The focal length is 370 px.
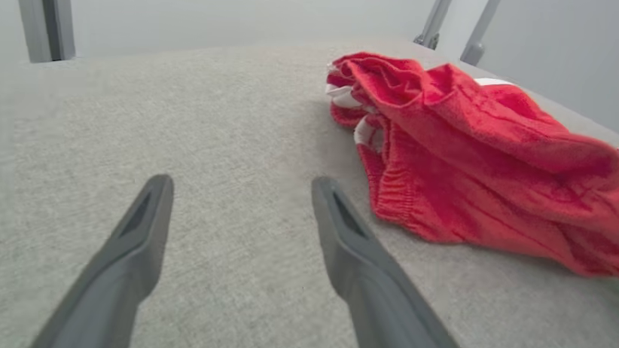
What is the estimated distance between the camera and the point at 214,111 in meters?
0.253

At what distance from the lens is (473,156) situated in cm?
19.6

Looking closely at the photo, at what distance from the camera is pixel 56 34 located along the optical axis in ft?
1.730

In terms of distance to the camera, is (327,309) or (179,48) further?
(179,48)

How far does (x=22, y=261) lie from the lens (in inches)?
5.18

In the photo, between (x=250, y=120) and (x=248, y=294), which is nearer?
(x=248, y=294)

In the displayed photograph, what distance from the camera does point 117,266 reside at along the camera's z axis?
0.070 m

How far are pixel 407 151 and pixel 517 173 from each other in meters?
0.052

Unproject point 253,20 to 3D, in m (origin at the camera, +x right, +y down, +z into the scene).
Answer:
(-0.116, -0.320, 0.753)

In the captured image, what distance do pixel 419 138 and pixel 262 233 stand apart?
93 mm

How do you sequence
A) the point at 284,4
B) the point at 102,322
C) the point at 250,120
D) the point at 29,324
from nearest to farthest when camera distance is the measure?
the point at 102,322, the point at 29,324, the point at 250,120, the point at 284,4

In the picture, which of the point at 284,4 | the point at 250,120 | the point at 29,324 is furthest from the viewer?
the point at 284,4

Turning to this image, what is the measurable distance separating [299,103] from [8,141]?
19.6cm

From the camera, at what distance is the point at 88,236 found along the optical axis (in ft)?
0.488

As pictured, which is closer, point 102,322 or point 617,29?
point 102,322

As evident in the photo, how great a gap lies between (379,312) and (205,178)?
5.68 inches

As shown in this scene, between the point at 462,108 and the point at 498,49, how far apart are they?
0.980 meters

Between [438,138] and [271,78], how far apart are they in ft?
0.560

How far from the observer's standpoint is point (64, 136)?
19.5 cm

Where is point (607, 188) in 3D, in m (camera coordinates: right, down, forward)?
(0.135, 0.006, 0.185)

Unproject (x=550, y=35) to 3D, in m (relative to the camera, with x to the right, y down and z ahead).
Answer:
(0.547, -0.317, 0.904)

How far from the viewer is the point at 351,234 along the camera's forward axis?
86 mm

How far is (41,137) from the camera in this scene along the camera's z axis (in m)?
0.189
